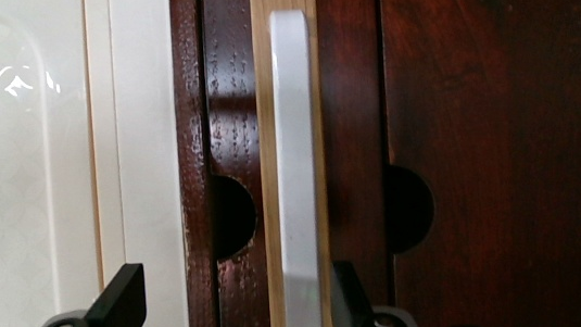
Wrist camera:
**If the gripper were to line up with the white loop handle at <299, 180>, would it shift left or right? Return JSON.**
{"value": "right"}

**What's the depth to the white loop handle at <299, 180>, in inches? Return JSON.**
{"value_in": 6.3}

